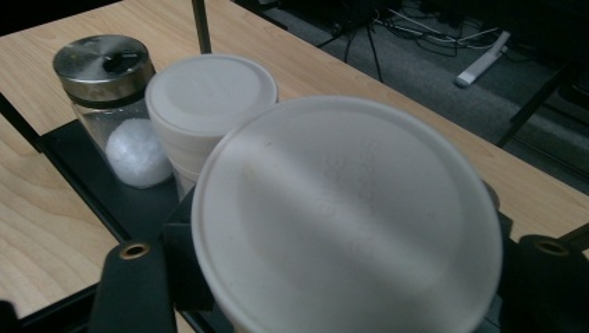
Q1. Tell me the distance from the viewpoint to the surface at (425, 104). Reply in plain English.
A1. Looks like 142.0 cm.

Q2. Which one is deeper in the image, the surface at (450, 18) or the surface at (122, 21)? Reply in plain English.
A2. the surface at (450, 18)

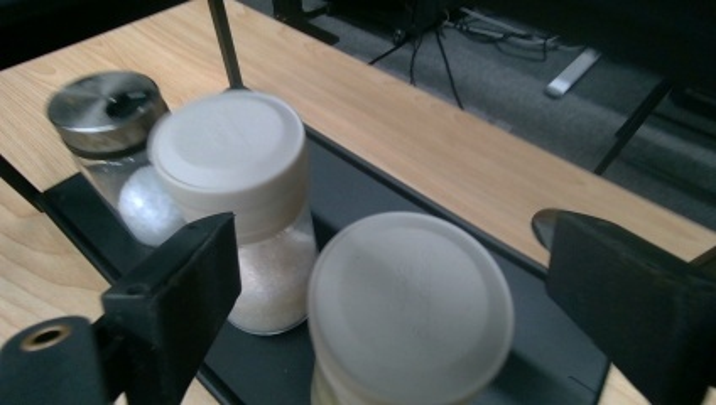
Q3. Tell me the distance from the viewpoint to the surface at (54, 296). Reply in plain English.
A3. Looks like 23.9 cm.

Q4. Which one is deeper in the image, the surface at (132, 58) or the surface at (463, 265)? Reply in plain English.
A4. the surface at (132, 58)

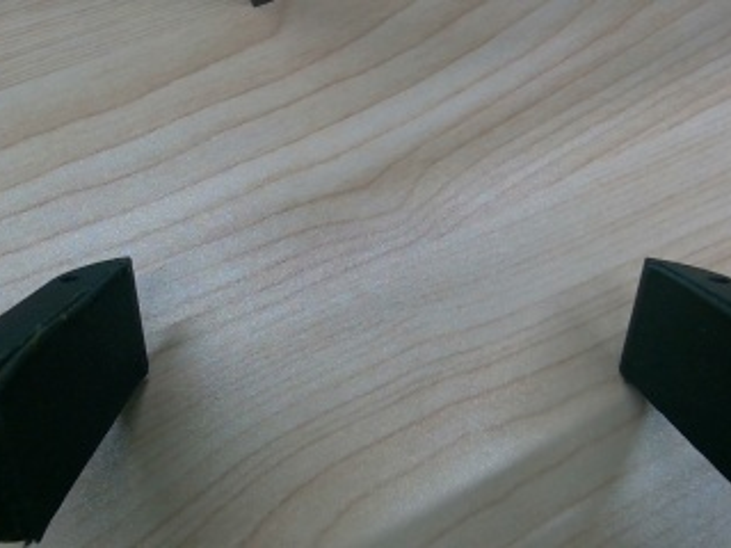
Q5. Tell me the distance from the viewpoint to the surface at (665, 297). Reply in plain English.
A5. Looks like 8.2 cm.

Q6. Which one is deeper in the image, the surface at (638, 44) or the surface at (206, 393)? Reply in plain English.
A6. the surface at (638, 44)

